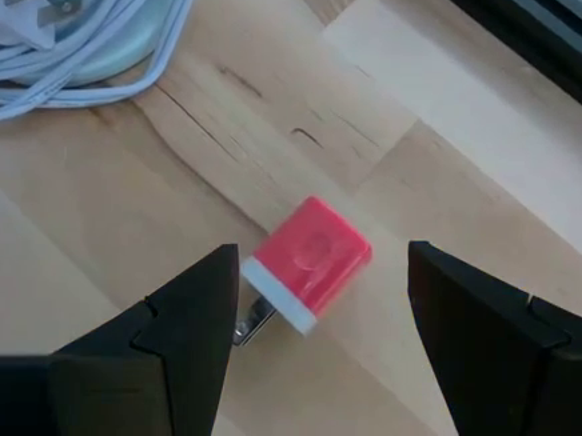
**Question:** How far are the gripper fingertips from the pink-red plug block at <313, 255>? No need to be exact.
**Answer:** approx. 2 centimetres

